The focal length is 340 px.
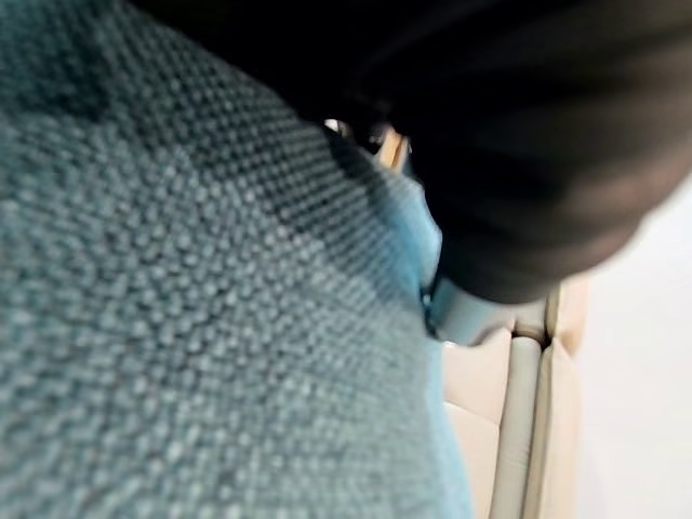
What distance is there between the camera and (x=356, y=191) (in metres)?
0.09

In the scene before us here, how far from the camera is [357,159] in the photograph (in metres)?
0.09

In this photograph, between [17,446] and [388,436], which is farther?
[388,436]

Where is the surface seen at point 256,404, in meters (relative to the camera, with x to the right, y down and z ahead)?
(-0.019, 0.025, 0.067)

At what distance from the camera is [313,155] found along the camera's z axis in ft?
0.27

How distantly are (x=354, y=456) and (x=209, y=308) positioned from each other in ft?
0.15

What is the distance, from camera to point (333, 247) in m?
0.08

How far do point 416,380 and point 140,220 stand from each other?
0.08 metres

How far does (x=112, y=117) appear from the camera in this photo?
0.215 ft

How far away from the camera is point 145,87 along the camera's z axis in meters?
0.07

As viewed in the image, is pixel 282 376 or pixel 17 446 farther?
pixel 282 376

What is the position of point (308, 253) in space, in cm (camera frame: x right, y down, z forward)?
(-1.1, -0.6, 8.1)

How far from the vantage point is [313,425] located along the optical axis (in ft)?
0.24

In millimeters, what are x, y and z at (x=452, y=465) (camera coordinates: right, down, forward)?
(32, 59, 108)

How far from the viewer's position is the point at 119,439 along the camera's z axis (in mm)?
54

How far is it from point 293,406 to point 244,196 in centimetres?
4.7

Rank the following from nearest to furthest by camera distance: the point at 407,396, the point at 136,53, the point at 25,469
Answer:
the point at 25,469, the point at 136,53, the point at 407,396

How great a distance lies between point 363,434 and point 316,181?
0.206 ft

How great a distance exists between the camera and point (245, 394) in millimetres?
67

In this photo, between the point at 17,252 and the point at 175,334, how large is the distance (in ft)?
0.09

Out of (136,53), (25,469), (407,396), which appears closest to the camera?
(25,469)

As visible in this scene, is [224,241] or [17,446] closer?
[17,446]

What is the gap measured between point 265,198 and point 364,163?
0.102 ft
